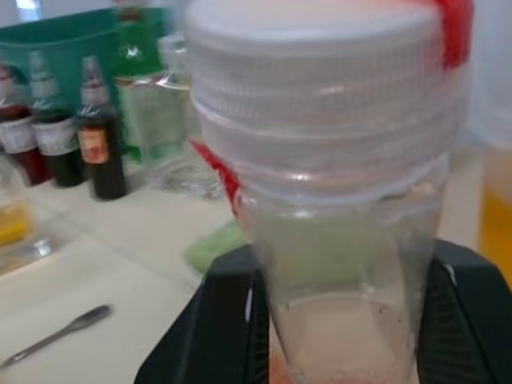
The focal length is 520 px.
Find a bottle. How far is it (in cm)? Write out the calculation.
Pixel: (56, 129)
Edge pixels: (44, 58), (64, 187)
Size in pixels = √((64 − 44)² + (187 − 58)²) = 131 px
True size ≈ 13.8 cm
Depth = focal length × true size / size in pixels = 520 × 13.8 / 131 = 54.8 cm
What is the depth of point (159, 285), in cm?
41.4
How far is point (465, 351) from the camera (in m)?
0.065
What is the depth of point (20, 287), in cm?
41.7
